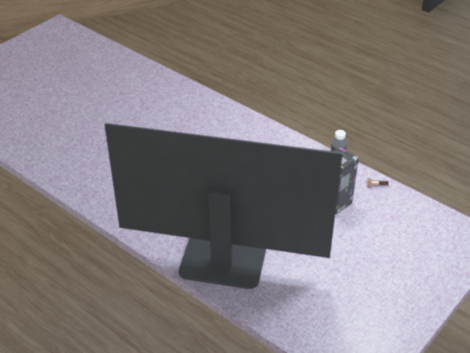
### I want to know how far pixel (358,15) is from the camera. Answer in m. Roughly is fine.
4.4 meters.

### Estimate the distance between the camera and the bolt near (376,182). Answer in m. Roughly is fine.
2.3 meters.

### Depth estimate for the monitor near (224,198), please. Answer in m. Roughly is fine.
1.9 meters.

